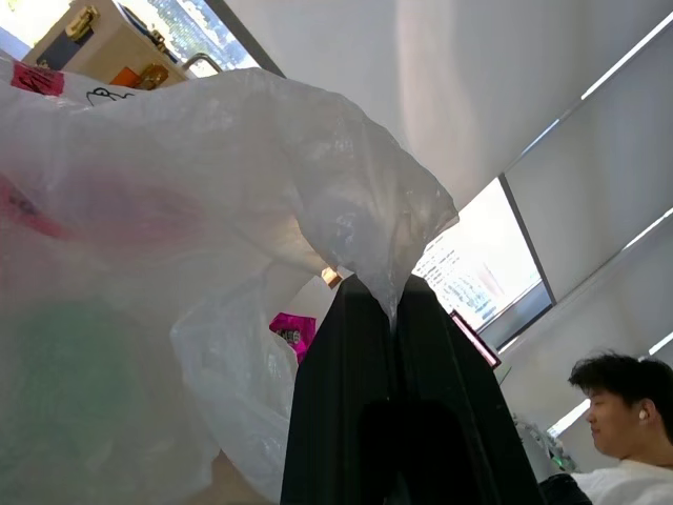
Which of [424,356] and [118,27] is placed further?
[118,27]

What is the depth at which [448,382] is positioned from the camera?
6.3 centimetres

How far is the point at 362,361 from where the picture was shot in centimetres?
6.6

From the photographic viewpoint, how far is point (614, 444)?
950mm

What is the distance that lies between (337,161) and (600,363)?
1157mm

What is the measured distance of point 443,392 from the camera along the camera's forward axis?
6.1 cm

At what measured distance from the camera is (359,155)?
9.8 cm

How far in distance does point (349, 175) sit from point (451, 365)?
5.1 centimetres

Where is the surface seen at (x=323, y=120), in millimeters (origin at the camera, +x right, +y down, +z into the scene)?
(-3, -33, 104)

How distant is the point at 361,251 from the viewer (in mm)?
87

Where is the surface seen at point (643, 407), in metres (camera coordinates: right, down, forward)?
(0.690, 0.350, 0.924)

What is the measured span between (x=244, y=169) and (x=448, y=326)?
2.88 inches

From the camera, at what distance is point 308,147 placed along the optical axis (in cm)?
10.4

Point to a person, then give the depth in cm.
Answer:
(621,420), 94.1 cm

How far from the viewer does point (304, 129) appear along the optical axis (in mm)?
105

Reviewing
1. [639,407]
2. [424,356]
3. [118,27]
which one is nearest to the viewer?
[424,356]

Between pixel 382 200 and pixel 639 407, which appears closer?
pixel 382 200

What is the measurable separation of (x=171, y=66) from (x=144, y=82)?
37 mm
